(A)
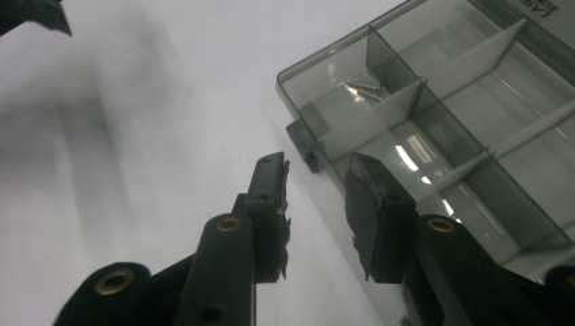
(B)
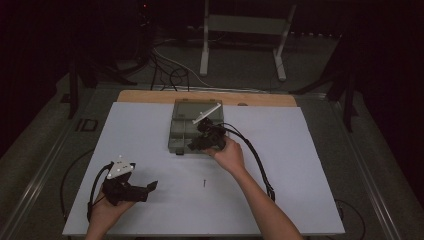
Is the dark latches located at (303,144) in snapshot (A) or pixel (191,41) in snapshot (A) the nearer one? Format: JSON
{"answer": "dark latches located at (303,144) in snapshot (A)"}
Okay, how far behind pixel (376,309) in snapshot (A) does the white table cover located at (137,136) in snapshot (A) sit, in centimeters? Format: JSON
{"answer_cm": 7.6}
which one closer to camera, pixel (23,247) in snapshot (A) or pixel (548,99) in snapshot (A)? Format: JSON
{"answer": "pixel (548,99) in snapshot (A)"}
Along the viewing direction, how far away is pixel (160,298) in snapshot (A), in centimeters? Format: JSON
{"answer_cm": 6.0}
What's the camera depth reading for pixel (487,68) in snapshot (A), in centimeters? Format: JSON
{"answer_cm": 18.0}
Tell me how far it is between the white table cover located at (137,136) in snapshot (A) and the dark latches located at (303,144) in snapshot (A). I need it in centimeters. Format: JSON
{"answer_cm": 14.3}
